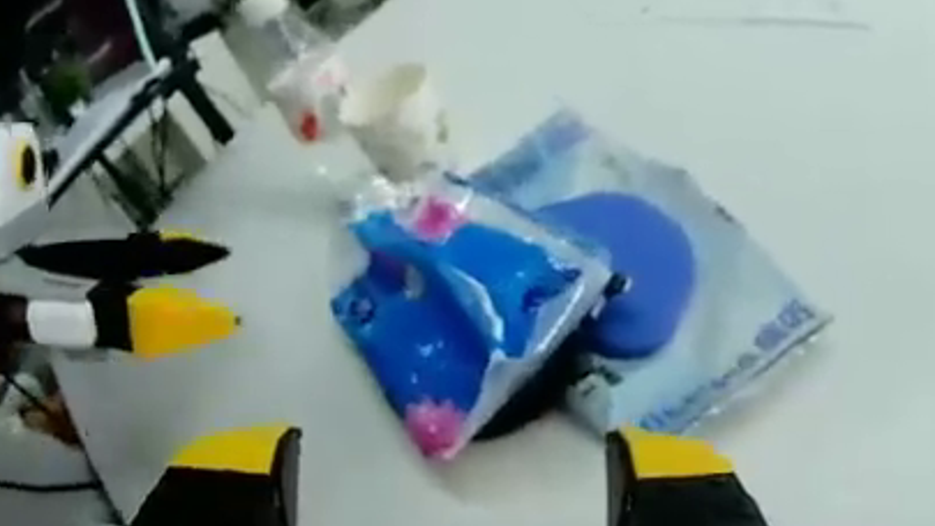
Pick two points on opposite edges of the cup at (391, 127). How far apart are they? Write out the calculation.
True size ≈ 5.9 cm
Edge pixels: (356, 141), (442, 108)
Size in pixels = sqrt((442 - 356)^2 + (141 - 108)^2) = 92 px
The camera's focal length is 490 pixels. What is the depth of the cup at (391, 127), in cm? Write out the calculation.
Distance = focal length * true size / size in pixels = 490 * 5.9 / 92 = 31.4 cm
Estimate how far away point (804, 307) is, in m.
0.163
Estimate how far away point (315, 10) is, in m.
4.052
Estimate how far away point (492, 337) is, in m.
0.168
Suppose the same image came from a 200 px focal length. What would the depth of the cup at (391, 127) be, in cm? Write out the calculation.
Distance = focal length * true size / size in pixels = 200 * 5.9 / 92 = 12.8 cm
